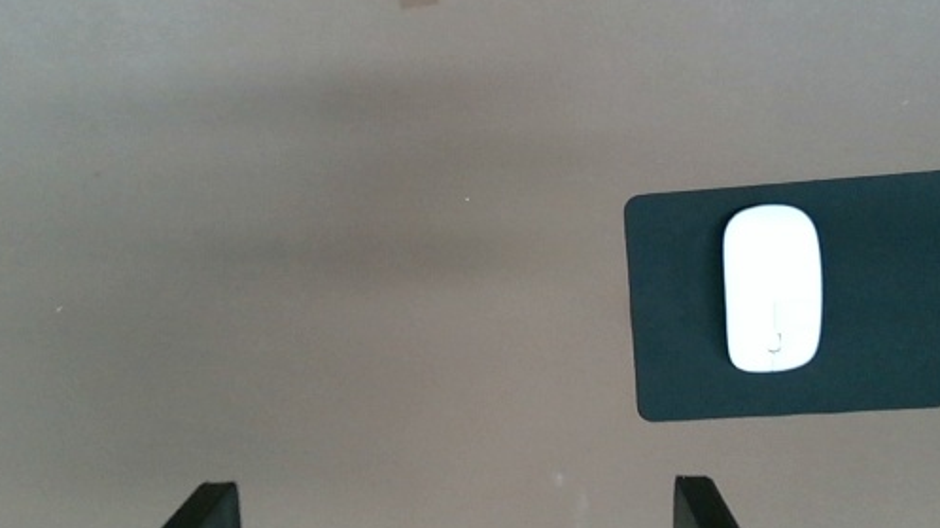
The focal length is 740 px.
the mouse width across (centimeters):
5.9
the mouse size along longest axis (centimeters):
11.0
